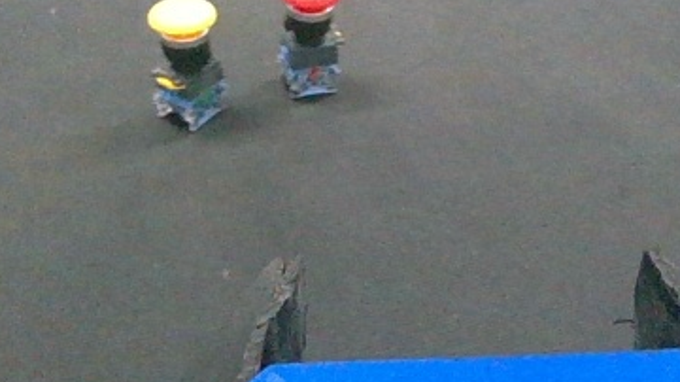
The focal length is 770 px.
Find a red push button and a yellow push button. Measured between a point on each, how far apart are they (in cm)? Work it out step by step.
Red push button: at (308, 29), depth ~ 49.6 cm
Yellow push button: at (184, 59), depth ~ 46.1 cm
Offset across the image ~ 7.4 cm
Depth offset = 49.6 - 46.1 = 3.5 cm
Distance = sqrt(offset across the image**2 + depth offset**2) = sqrt(7.4**2 + 3.5**2) = 8.2 cm
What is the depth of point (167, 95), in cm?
48.0
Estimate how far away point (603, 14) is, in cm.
67.2
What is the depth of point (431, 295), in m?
0.397
